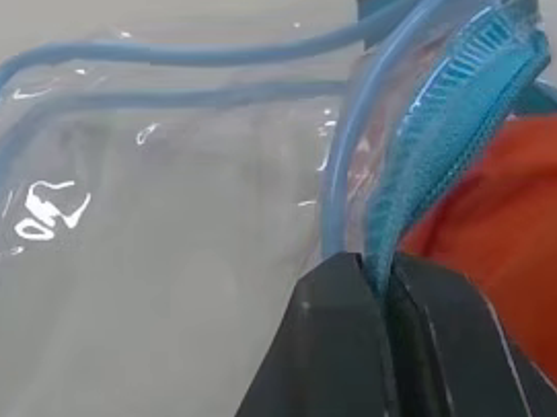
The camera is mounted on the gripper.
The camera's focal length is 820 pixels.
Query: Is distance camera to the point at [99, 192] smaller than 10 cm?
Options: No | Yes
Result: No
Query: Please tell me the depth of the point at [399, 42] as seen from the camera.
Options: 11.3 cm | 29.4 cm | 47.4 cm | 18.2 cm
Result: 11.3 cm
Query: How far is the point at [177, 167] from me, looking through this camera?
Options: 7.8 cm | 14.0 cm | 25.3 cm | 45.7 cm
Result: 25.3 cm
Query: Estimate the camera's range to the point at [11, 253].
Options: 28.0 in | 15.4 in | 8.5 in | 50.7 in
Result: 8.5 in
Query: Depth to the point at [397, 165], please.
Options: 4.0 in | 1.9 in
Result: 4.0 in
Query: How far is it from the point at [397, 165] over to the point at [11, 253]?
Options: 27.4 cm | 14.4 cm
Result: 14.4 cm
